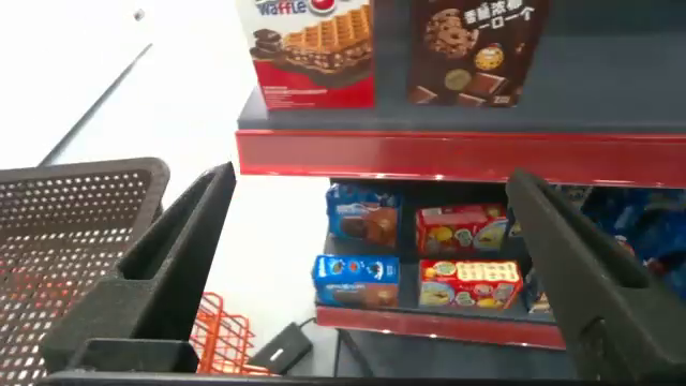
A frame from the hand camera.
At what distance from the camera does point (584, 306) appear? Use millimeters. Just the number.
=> 85
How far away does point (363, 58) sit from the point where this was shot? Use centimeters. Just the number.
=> 24.8
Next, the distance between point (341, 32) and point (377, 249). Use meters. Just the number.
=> 0.450
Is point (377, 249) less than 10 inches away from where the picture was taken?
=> no
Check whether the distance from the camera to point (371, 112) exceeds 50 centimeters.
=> no
